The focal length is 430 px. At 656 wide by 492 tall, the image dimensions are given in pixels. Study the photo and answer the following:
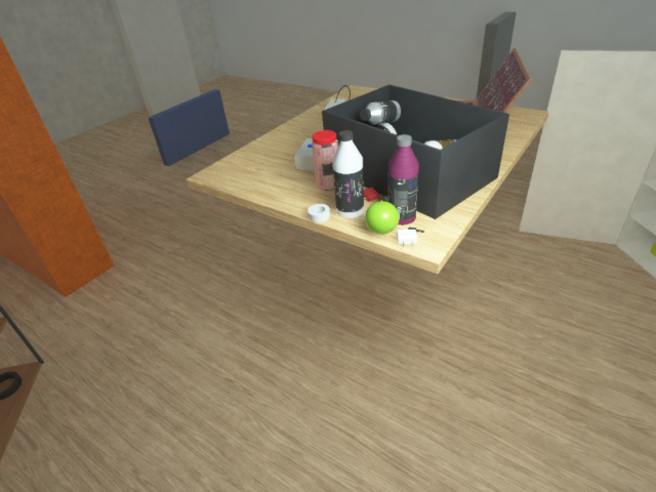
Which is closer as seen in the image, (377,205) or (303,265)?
(377,205)

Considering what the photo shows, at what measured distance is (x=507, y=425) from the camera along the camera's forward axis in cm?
129.3

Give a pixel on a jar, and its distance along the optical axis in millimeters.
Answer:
(323,158), 1077 millimeters

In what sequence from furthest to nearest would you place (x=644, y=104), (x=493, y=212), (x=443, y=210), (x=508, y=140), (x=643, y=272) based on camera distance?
(x=493, y=212)
(x=643, y=272)
(x=644, y=104)
(x=508, y=140)
(x=443, y=210)

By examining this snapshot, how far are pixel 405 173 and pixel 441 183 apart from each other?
9.5 cm

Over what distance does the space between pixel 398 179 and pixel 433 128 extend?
0.363 meters

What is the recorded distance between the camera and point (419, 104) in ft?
3.924

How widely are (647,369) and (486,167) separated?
94.8cm

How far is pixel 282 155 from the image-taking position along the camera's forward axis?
1330 mm

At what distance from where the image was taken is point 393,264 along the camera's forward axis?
191.4 cm

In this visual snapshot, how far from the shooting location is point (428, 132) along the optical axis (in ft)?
3.994

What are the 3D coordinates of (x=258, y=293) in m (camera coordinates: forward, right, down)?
(1.835, -0.294, 0.202)

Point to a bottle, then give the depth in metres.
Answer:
(404,180), 0.919 metres

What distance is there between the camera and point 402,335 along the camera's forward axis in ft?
5.233

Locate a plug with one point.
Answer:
[407, 237]

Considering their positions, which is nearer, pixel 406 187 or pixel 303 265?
pixel 406 187

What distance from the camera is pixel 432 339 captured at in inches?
61.79

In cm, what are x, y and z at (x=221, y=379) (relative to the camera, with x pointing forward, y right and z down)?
(150.3, -36.9, 46.5)

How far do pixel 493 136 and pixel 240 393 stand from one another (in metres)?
1.107

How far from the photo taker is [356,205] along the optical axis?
1.011 metres
